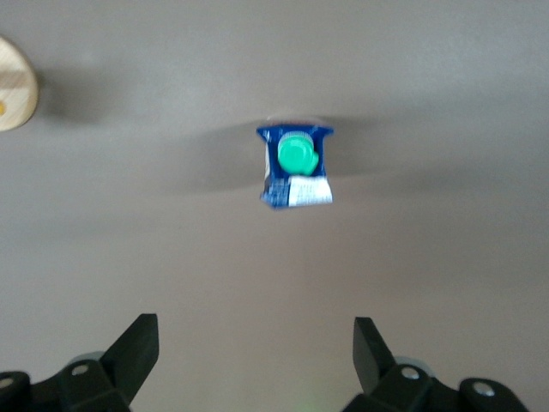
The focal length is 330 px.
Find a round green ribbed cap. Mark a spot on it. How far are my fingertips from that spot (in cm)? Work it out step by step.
Where the fingertips would meet: at (256, 335), depth ~ 16.4 cm
Round green ribbed cap: at (298, 158), depth ~ 28.2 cm
Forward = object depth - fingertip depth = 28.2 - 16.4 = 11.8 cm
Right of the fingertips ~ 2.8 cm
Down from the fingertips ~ -10.6 cm
Distance = sqrt(forward**2 + right**2 + down**2) = sqrt(11.8**2 + 2.8**2 + (-10.6)**2) = 16.1 cm
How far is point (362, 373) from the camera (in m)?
0.14
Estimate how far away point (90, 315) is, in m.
0.57
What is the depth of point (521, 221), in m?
0.51
